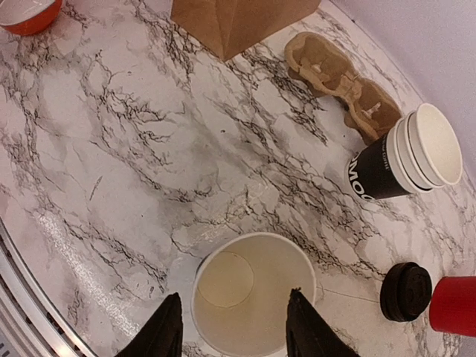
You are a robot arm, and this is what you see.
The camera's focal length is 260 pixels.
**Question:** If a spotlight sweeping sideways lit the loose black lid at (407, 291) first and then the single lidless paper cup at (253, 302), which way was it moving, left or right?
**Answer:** Left

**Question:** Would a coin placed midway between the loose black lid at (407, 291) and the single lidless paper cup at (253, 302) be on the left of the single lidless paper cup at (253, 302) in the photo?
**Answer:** No

